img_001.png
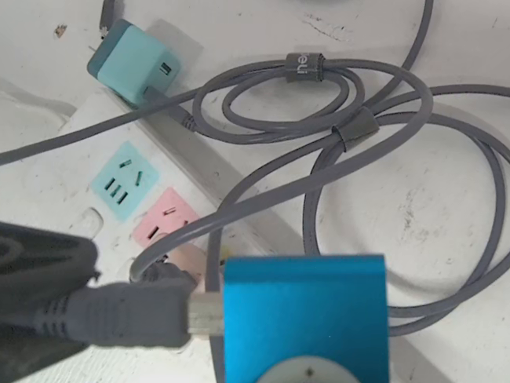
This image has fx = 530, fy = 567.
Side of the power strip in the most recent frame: left.
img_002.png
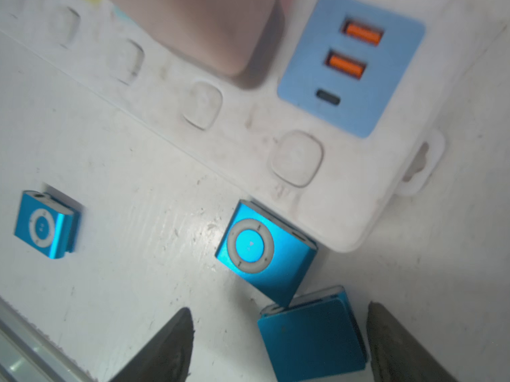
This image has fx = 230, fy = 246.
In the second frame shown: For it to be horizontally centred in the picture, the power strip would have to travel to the left.
